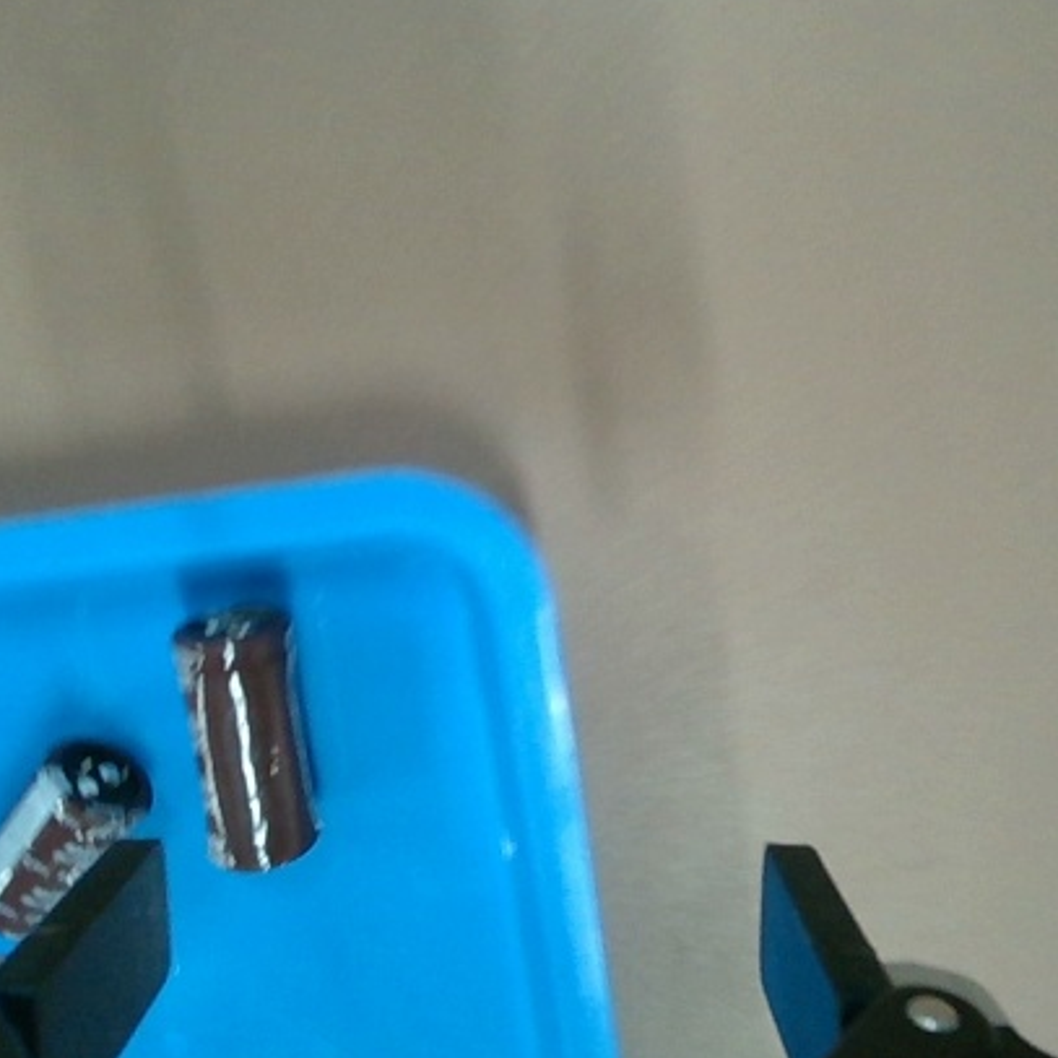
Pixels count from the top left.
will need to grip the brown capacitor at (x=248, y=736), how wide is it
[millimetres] about 26 mm
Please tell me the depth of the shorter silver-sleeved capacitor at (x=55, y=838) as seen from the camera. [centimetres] about 26.4 cm
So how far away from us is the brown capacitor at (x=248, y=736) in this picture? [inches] about 9.6 in
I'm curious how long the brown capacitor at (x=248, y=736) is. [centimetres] about 6.5 cm
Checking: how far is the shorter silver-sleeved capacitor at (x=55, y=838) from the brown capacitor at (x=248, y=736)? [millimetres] about 68 mm
